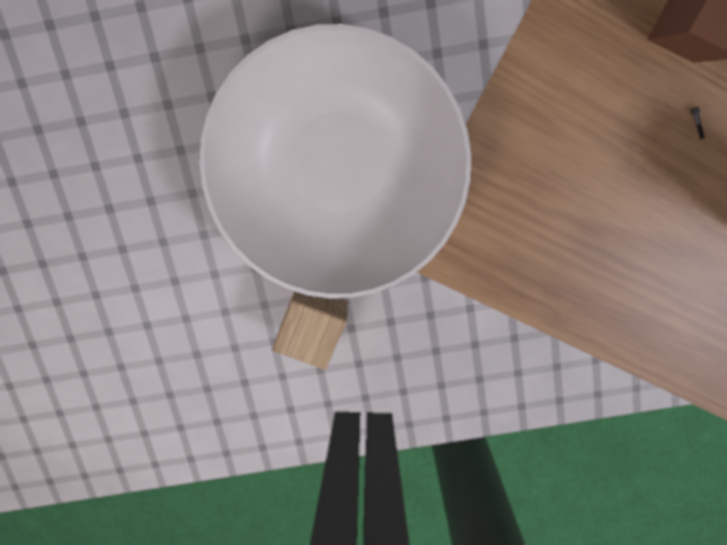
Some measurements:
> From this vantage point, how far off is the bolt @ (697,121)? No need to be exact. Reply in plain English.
415 millimetres from the camera.
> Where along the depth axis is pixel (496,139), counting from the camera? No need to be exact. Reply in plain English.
Roughly 423 millimetres.
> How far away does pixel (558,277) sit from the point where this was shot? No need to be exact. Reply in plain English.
Roughly 458 millimetres.
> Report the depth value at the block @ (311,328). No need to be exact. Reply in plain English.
Looks like 422 millimetres.
